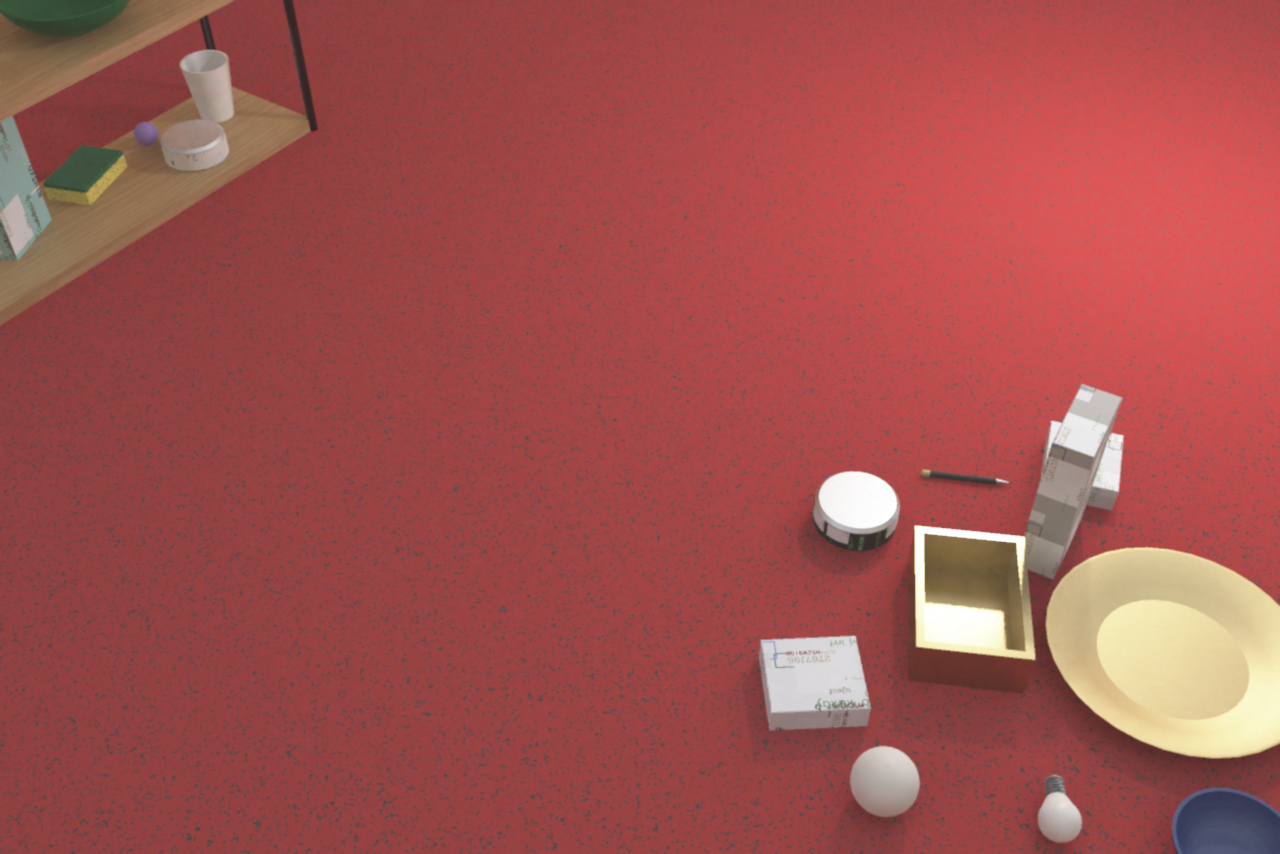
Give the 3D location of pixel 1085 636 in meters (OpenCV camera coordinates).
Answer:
(0.416, 0.196, 1.235)

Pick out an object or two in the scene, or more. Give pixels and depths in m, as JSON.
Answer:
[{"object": "can", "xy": [855, 511], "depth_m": 1.313}, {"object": "box", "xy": [813, 683], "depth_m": 1.173}]

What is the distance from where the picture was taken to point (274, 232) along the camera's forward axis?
1.72 metres

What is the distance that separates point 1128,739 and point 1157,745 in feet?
0.11

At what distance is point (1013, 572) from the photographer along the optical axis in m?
1.26

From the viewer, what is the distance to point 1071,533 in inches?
50.55

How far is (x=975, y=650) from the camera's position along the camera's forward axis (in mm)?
1170

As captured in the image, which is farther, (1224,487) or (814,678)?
(1224,487)

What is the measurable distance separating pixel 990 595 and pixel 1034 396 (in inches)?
12.04

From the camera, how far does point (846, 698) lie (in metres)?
1.16

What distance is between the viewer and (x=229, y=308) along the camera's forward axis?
5.261 ft

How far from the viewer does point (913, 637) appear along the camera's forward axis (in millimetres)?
1203

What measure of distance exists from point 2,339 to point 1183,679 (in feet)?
4.41

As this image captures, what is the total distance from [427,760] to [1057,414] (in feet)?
2.56

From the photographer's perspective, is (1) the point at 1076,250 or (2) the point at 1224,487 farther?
(1) the point at 1076,250

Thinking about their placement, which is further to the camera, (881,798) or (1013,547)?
(1013,547)

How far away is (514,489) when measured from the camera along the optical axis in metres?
1.38

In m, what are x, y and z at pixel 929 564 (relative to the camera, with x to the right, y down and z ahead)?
(0.285, 0.135, 1.300)
